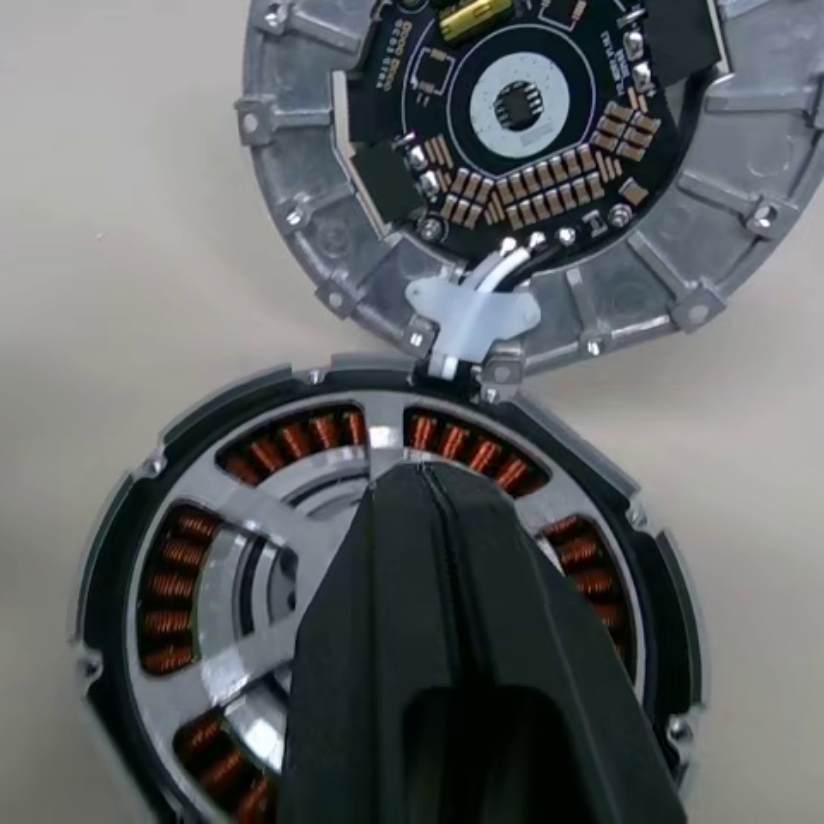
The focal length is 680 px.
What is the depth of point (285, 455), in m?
0.12
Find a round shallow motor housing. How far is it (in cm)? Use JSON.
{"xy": [217, 539], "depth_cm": 10.7}
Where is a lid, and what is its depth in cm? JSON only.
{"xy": [522, 187], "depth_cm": 11.3}
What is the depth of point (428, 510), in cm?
8.1
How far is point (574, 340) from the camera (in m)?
0.12
